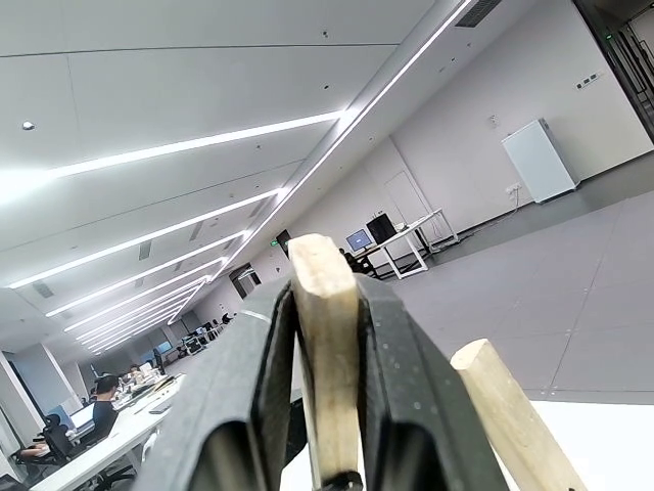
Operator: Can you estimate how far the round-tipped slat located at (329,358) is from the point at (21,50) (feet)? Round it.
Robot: Approximately 8ft
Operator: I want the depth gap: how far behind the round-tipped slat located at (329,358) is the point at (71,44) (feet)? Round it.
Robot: Approximately 5ft
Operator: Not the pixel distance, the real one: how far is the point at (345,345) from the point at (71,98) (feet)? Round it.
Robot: Approximately 9ft
